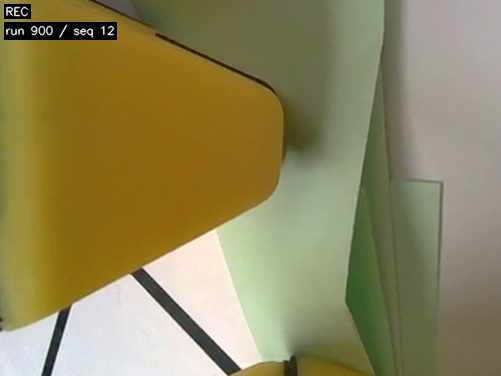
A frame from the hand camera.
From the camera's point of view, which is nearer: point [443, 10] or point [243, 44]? point [443, 10]
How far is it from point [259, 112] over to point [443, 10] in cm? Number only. 2.9
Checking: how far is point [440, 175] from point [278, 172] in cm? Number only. 2.4
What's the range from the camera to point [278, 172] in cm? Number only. 8.2
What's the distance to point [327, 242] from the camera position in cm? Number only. 9.0
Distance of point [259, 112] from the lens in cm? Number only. 7.5
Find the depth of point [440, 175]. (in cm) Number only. 7.6
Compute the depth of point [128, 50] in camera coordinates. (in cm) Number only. 5.6
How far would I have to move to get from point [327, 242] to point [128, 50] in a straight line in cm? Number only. 4.8
